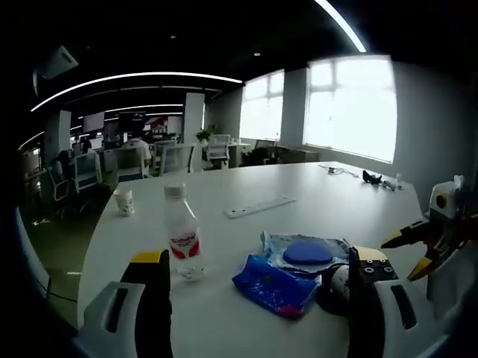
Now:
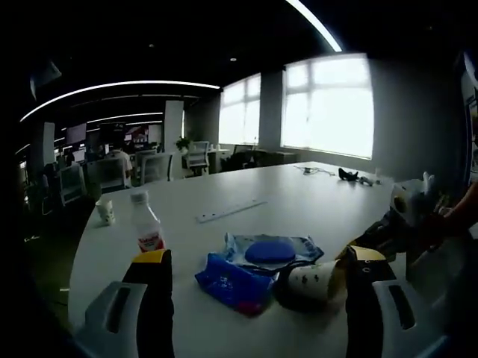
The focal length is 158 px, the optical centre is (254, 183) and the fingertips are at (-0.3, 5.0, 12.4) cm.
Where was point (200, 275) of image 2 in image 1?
[238, 278]
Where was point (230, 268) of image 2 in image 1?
[271, 271]
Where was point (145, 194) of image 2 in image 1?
[182, 188]
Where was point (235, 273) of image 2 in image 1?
[277, 276]
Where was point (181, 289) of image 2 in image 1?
[216, 291]
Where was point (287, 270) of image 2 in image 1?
[329, 273]
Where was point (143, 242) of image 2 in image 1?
[177, 242]
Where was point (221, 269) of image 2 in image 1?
[262, 272]
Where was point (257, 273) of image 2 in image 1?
[299, 276]
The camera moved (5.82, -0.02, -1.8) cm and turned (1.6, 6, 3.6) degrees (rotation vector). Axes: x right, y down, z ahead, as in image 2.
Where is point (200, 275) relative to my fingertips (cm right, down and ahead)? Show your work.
In image 1: (238, 278)
Lens distortion: too large to triangulate
Depth: about 24.5 cm
Right of the camera: about -9.9 cm
Down from the camera: about 17.0 cm
From the fingertips = (right, down, depth) - fingertips = (-9.9, 17.0, 24.5) - (-0.3, 5.0, 12.4) = (-9.6, 12.0, 12.1) cm
Would closing now pinch that exact spot? no
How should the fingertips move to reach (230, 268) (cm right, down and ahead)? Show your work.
In image 1: (271, 271)
Lens distortion: too large to triangulate
Depth: about 25.2 cm
Right of the camera: about -4.3 cm
Down from the camera: about 15.2 cm
From the fingertips = (right, down, depth) - fingertips = (-4.3, 15.2, 25.2) - (-0.3, 5.0, 12.4) = (-4.0, 10.2, 12.8) cm
Would closing now pinch that exact spot? no
